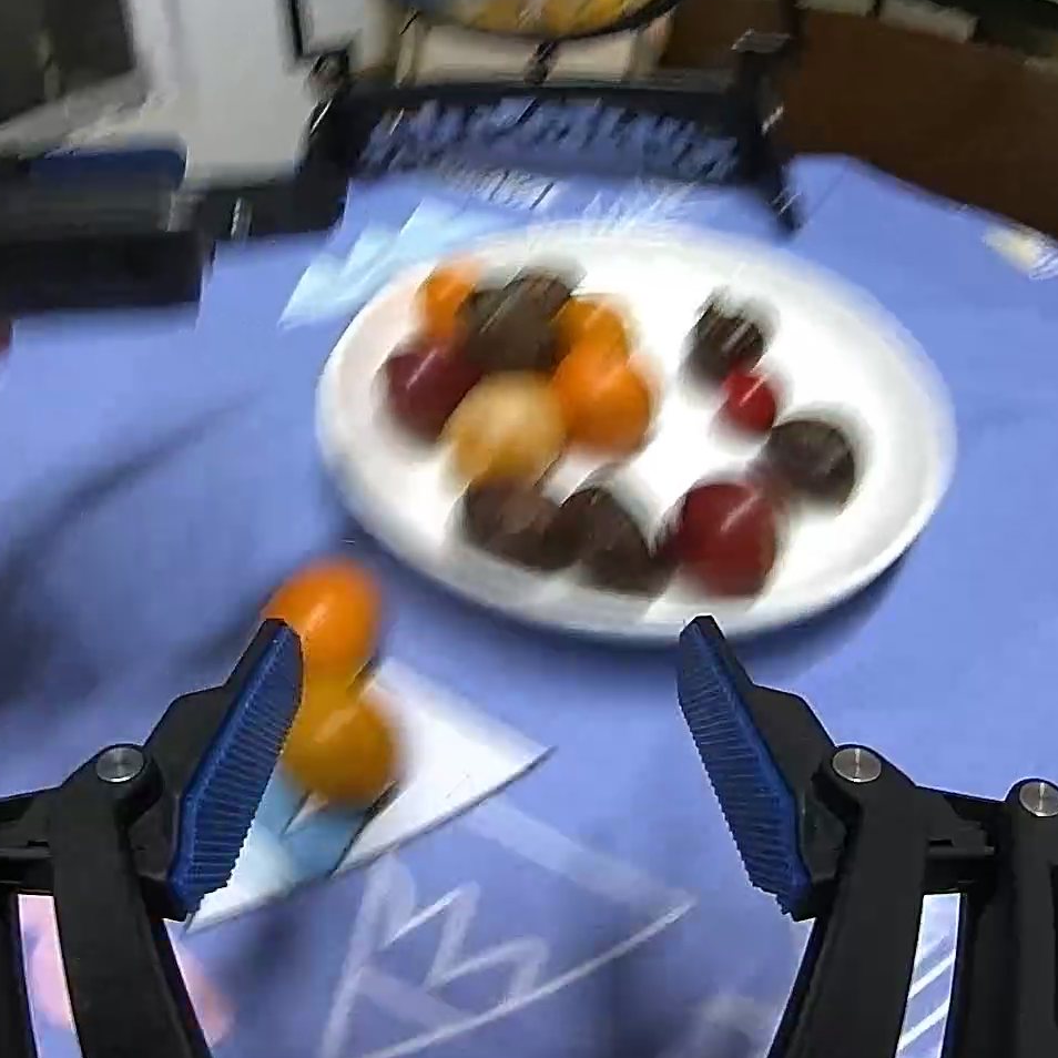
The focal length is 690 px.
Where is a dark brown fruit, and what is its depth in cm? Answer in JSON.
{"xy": [509, 521], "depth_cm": 21.1}
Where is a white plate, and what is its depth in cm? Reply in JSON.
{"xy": [848, 366], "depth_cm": 28.7}
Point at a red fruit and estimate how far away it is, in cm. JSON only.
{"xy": [724, 531], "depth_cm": 19.2}
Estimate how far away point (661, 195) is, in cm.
50.6
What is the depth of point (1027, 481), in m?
0.243
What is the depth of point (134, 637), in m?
0.215
